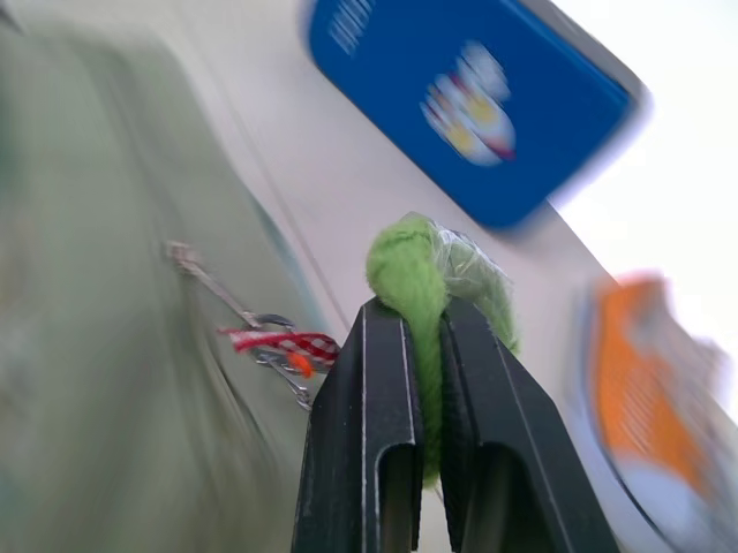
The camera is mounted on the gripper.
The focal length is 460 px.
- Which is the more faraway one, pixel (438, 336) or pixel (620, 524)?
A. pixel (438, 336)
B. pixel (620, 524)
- B.
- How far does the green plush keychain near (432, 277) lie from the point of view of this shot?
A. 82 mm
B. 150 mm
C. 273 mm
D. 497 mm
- A.
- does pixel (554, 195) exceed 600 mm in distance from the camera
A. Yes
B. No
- B.
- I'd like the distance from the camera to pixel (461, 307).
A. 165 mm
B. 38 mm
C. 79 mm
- C.
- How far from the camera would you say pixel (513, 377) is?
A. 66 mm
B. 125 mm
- A.
